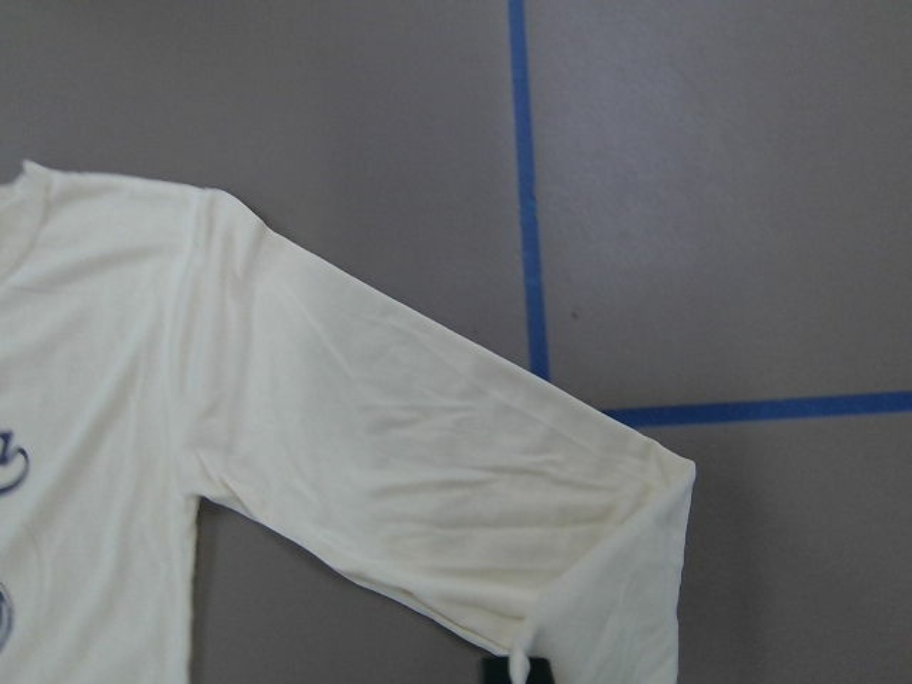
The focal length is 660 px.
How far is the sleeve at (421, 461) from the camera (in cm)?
34.4
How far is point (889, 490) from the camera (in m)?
0.314
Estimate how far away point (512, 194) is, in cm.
38.2
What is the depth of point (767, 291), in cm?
34.6
